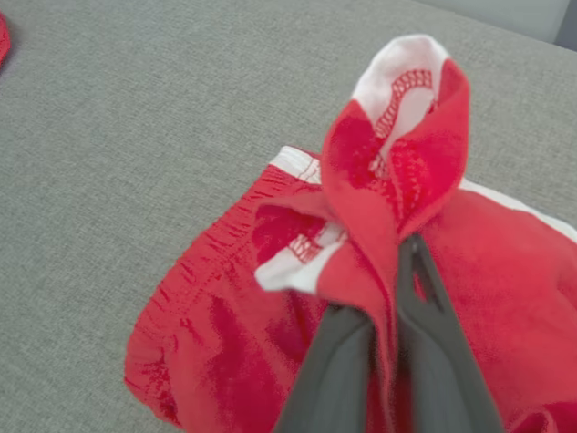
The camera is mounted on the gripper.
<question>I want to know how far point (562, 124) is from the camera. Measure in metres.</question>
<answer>0.224</answer>
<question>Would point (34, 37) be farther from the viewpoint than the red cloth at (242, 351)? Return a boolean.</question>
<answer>true</answer>
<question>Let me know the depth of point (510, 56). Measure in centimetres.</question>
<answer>26.4</answer>
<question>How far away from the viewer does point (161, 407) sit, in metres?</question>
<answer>0.181</answer>
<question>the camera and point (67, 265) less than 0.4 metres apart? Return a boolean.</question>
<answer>true</answer>
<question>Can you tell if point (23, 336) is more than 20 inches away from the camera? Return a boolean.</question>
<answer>false</answer>
